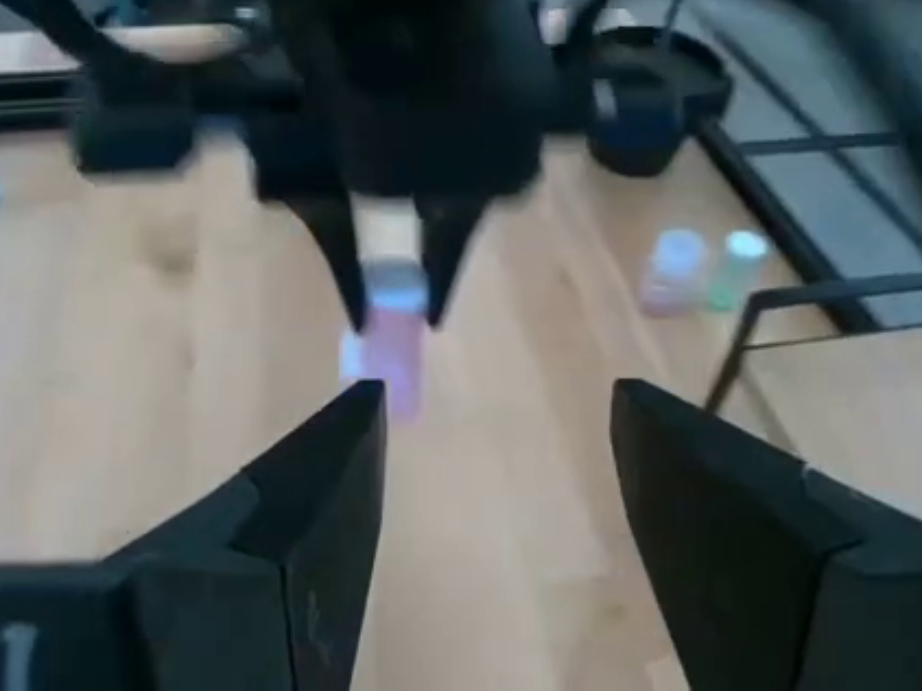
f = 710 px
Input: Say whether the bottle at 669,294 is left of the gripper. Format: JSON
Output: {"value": false}
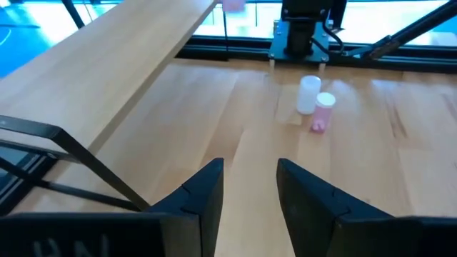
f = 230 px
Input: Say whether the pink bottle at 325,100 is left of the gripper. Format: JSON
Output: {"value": false}
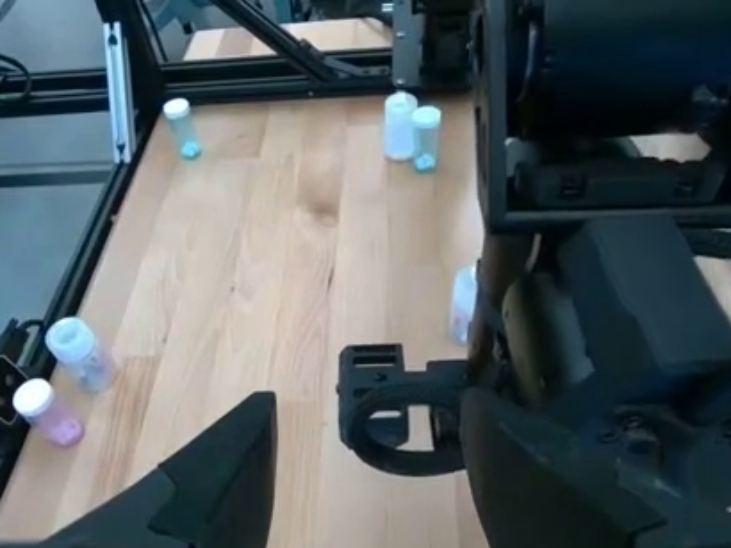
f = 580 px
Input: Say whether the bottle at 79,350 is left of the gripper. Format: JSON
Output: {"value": true}
